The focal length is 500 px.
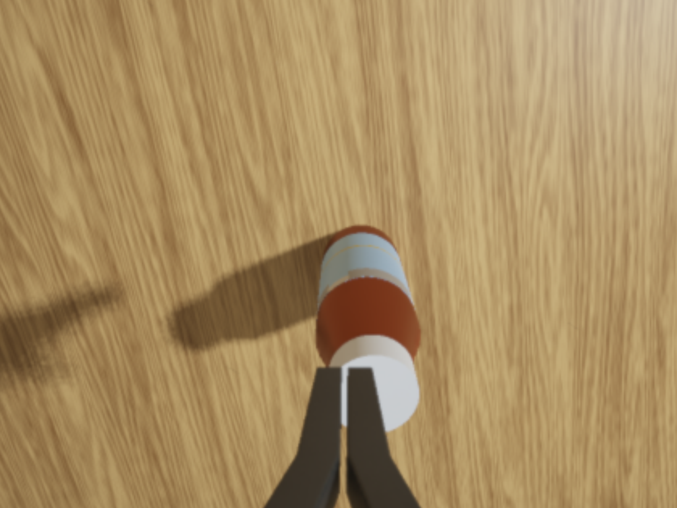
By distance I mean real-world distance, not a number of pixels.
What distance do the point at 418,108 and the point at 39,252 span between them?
219 millimetres

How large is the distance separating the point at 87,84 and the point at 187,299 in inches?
4.85

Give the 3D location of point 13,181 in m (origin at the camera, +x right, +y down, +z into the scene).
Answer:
(-0.170, -0.038, 0.268)

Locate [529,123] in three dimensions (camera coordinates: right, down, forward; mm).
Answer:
(99, -68, 255)

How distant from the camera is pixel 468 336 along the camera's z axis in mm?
298

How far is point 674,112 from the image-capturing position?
252 millimetres

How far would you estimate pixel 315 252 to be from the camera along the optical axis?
281mm

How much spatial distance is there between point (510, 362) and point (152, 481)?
240 millimetres

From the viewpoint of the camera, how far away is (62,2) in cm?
23.8

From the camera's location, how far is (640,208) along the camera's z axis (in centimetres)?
27.0

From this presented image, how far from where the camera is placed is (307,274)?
0.936 ft

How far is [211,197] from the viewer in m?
0.270

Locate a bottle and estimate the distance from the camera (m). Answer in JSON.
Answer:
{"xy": [369, 318], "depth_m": 0.182}

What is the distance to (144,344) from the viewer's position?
301mm
